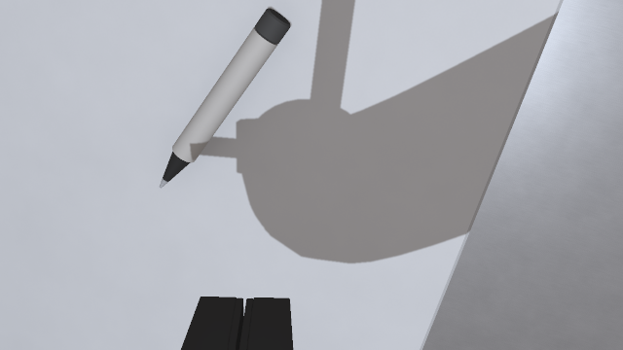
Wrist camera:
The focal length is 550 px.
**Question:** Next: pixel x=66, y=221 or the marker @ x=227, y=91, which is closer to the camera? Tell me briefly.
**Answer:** The marker @ x=227, y=91.

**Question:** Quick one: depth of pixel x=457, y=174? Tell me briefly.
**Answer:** About 30.9cm from the camera.

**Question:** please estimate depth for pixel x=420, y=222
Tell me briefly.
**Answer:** 32.2cm from the camera.

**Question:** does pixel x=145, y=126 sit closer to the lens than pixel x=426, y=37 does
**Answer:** no

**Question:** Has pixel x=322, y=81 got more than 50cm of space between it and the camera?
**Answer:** no

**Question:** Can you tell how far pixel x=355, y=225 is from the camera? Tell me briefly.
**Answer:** 33.0cm or so.

